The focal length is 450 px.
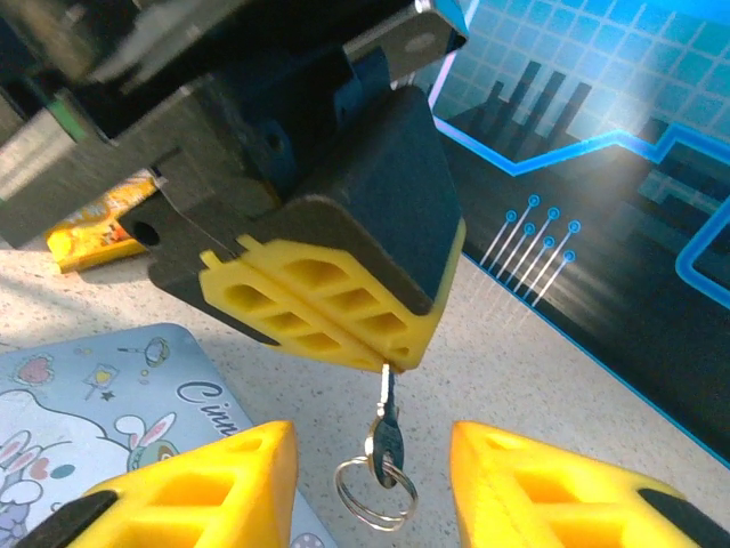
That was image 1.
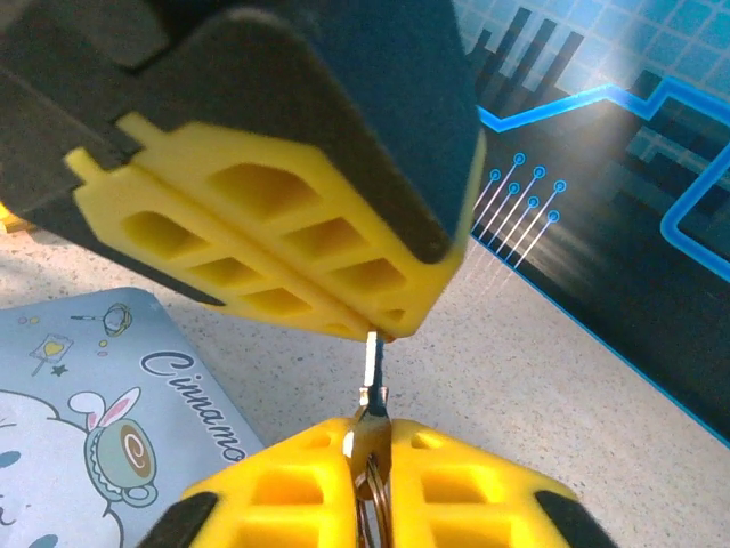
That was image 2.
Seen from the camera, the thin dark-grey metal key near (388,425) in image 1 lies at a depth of 11.0 cm.
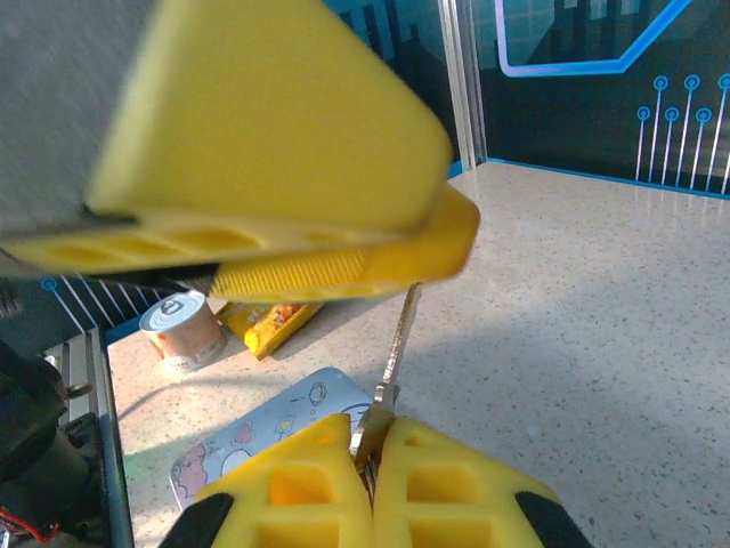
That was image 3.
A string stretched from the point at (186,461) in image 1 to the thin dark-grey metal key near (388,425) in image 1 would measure 5.1 cm.
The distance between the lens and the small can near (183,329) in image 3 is 47.5 cm.
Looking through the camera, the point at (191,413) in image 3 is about 43.6 cm away.
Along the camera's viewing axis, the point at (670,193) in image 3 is 57.5 cm out.
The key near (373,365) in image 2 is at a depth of 8.6 cm.
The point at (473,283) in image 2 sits 57.0 cm from the camera.
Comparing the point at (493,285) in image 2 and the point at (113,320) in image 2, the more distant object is the point at (493,285) in image 2.
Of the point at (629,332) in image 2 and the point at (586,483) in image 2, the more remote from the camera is the point at (629,332) in image 2.
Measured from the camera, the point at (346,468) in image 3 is 7.0 cm away.
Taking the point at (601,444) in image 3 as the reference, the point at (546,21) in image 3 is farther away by 35.9 cm.
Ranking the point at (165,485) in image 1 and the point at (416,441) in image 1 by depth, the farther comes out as the point at (416,441) in image 1.
